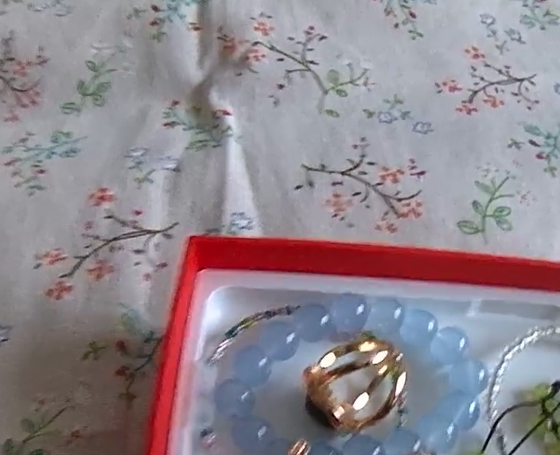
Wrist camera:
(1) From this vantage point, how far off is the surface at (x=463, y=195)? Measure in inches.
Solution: about 10.0 in
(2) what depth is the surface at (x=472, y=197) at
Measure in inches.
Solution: about 10.0 in
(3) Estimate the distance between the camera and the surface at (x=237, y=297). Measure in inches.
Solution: about 7.1 in
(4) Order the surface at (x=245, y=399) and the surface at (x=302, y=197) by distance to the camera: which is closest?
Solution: the surface at (x=245, y=399)
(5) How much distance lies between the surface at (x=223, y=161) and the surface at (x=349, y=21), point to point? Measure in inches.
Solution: about 4.6 in
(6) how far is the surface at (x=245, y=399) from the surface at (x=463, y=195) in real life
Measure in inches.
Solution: about 5.8 in
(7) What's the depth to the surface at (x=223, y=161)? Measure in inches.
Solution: about 10.4 in
